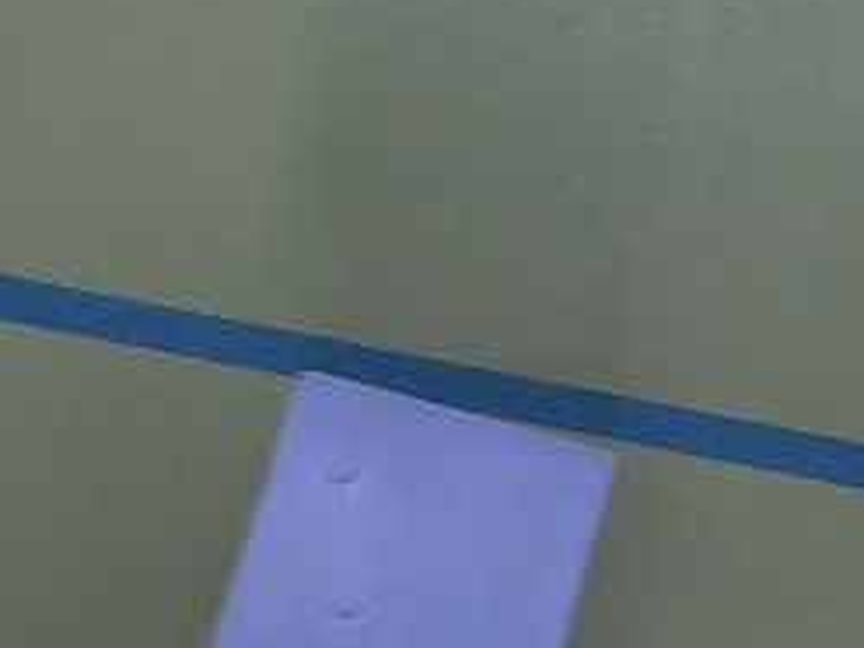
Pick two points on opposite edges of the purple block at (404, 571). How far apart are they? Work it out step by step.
True size ≈ 5.9 cm
Opposite edges: (251, 529), (571, 618)
Apparent size = √((571 - 251)² + (618 - 529)²) = 332 px
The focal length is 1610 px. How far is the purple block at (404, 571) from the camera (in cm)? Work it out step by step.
Depth = focal length · true size / apparent size = 1610 · 5.9 / 332 = 28.6 cm
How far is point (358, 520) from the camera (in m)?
0.284
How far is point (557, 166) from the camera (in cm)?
35.4
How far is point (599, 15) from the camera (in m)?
0.360
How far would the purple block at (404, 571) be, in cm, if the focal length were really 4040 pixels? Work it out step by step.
Depth = focal length · true size / apparent size = 4040 · 5.9 / 332 = 71.8 cm
